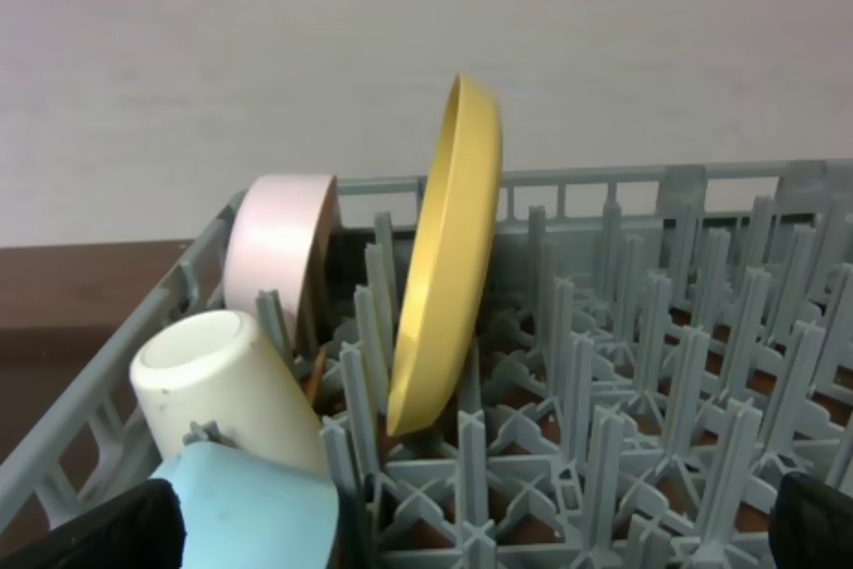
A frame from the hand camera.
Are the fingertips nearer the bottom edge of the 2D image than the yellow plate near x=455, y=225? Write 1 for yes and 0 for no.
1
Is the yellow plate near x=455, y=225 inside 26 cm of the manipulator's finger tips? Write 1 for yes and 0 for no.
1
